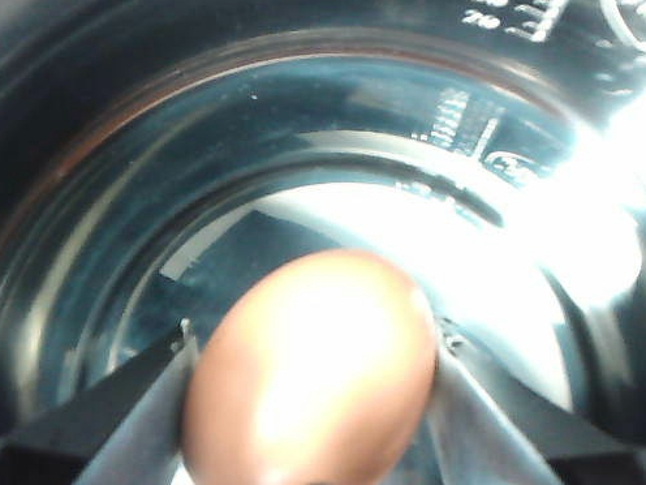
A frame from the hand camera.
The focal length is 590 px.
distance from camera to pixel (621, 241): 15 centimetres
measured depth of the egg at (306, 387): 10 centimetres
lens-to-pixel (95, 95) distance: 12 centimetres
